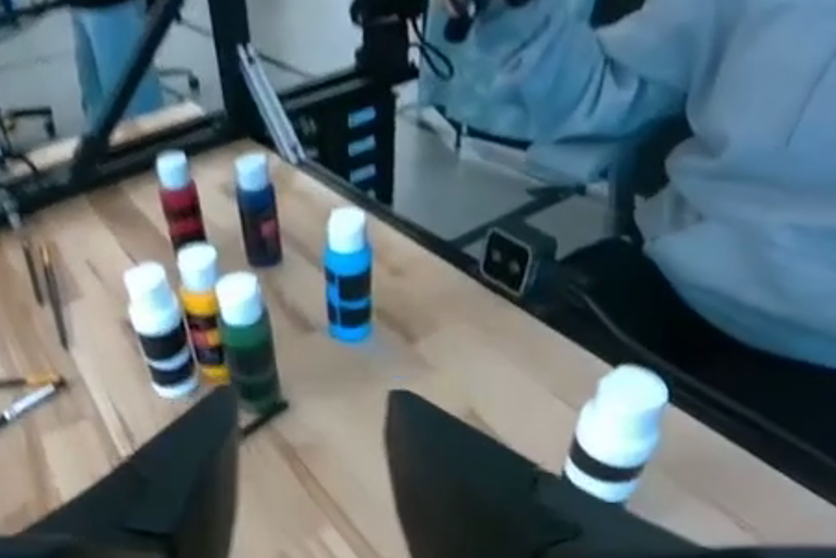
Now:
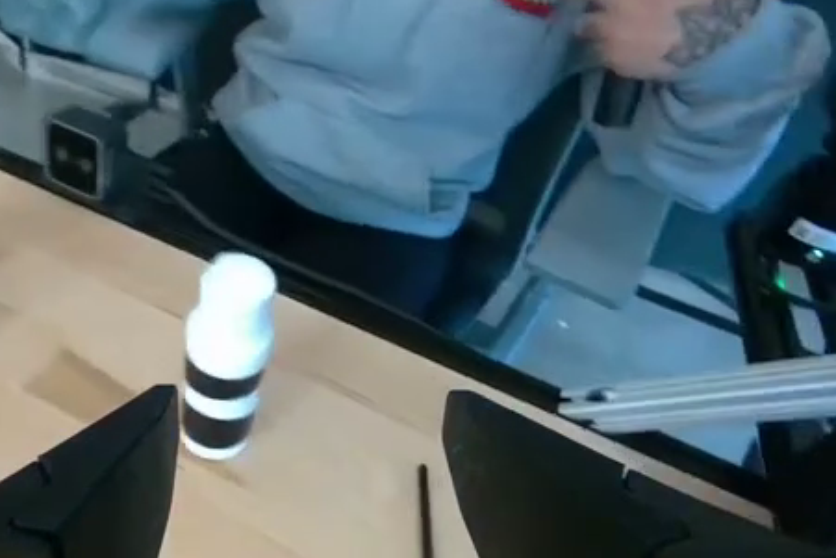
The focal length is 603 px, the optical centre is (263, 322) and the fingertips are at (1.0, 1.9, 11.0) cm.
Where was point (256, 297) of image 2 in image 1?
[648, 404]
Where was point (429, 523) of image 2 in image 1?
out of view
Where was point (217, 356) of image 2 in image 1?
[602, 445]
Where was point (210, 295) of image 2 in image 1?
[606, 395]
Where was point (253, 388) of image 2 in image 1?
[628, 479]
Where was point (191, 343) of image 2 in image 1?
[581, 430]
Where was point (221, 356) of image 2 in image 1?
[605, 445]
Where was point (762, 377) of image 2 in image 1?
out of view
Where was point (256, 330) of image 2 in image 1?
[643, 432]
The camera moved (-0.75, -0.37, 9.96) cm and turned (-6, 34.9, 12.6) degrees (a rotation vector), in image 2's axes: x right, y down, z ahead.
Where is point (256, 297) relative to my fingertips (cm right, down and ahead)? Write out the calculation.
Same point in image 1: (648, 404)
Lens distortion: small, but the shift is too small to rely on once the turn is undone
Depth by eye ≈ 21.3 cm
Right of the camera = (x - centre x) * depth / focal length = (256 - 263) * 21.3 / 603 = -0.2 cm
Down from the camera = (y - centre y) * depth / focal length = (297 - 322) * 21.3 / 603 = -0.9 cm
Offset = (right, down, depth) - fingertips = (-0.2, -0.9, 21.3) - (1.0, 1.9, 11.0) = (-1.2, -2.8, 10.3) cm
Would the fingertips close on that exact spot? no
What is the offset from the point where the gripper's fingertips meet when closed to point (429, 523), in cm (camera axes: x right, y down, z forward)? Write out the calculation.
Same point in image 1: out of view, so can't triangulate
Depth by eye ≈ 26.9 cm
Right of the camera = (x - centre x) * depth / focal length = (429 - 263) * 26.9 / 603 = 7.4 cm
Down from the camera = (y - centre y) * depth / focal length = (523 - 322) * 26.9 / 603 = 9.0 cm
Offset = (right, down, depth) - fingertips = (7.4, 9.0, 26.9) - (1.0, 1.9, 11.0) = (6.4, 7.1, 15.9) cm
Would the fingertips close on that exact spot? no
